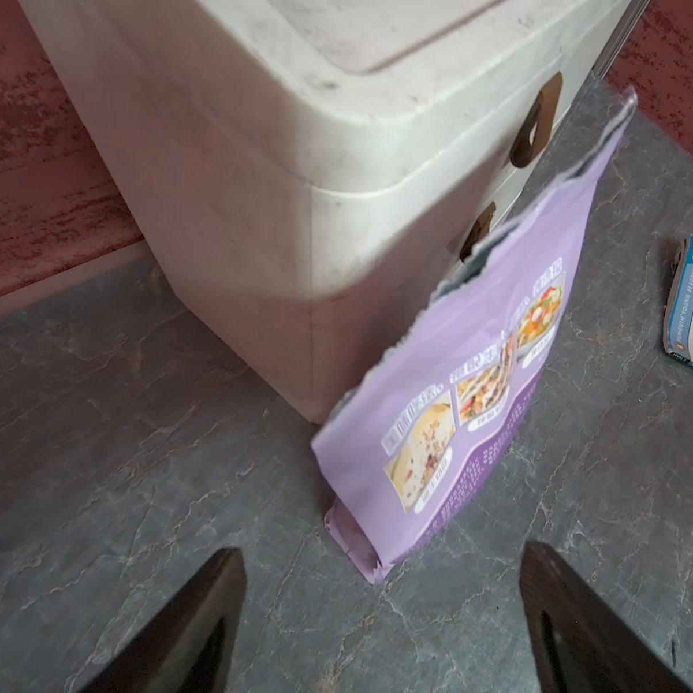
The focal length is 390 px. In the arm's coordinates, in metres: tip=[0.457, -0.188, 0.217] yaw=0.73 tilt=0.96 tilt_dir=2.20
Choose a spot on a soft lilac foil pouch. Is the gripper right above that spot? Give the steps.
Soft lilac foil pouch: pixel (415, 436)
Going straight down, the gripper lands at: (339, 565)
Gap right in the picture ≈ 0.018 m
Gap up in the picture ≈ 0.041 m
Picture right, in the arm's axes = (cos(yaw), sin(yaw)) = (cos(0.73), sin(0.73)) = (0.745, 0.667)
Picture up, in the arm's axes = (-sin(yaw), cos(yaw)) = (-0.667, 0.745)
Move = gap right × picture right + gap up × picture up = 0.018 × (0.745, 0.667) + 0.041 × (-0.667, 0.745) = (-0.014, 0.043) m
Target = tip + move = (0.457, -0.188) + (-0.014, 0.043) = (0.443, -0.145) m
Length of the move = √((-0.014)² + 0.043²) = 0.045 m
Lined up (within 0.02 m)? 0.045 ≥ 0.02, so no
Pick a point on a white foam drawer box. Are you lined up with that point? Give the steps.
White foam drawer box: pixel (312, 136)
Going straight down, the gripper lands at: (339, 565)
Gap right in the picture ≈ -0.025 m
Gap up in the picture ≈ 0.088 m
Picture right, in the arm's axes = (cos(yaw), sin(yaw)) = (cos(0.73), sin(0.73)) = (0.745, 0.667)
Picture up, in the arm's axes = (-sin(yaw), cos(yaw)) = (-0.667, 0.745)
Move = gap right × picture right + gap up × picture up = -0.025 × (0.745, 0.667) + 0.088 × (-0.667, 0.745) = (-0.077, 0.049) m
Target = tip + move = (0.457, -0.188) + (-0.077, 0.049) = (0.380, -0.139) m
Length of the move = √((-0.077)² + 0.049²) = 0.091 m
Lined up (within 0.02 m)? 0.091 ≥ 0.02, so no
